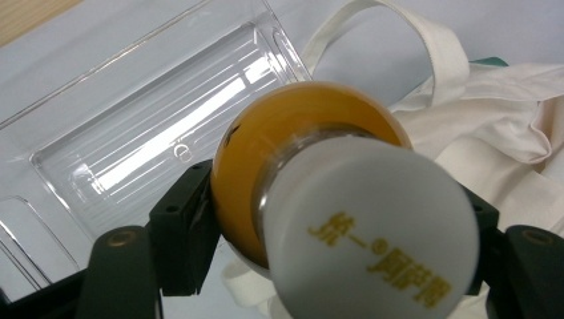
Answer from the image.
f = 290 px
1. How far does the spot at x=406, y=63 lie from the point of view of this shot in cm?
29.0 centimeters
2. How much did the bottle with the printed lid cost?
The photo can't show what the bottle cost, so I can't tell.
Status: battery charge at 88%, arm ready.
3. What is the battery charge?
88%
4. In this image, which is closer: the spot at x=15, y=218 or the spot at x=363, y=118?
the spot at x=363, y=118
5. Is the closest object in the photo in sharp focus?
No, the closest object looks somewhat soft and blurry.
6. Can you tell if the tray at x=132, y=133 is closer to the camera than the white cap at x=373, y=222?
nope
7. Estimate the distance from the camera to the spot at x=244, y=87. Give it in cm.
27.9 centimeters
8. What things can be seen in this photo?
There is an orange-brown bottle with a white cap, a clear plastic tray, a cream cloth item with a strap, and black gripper jaws.
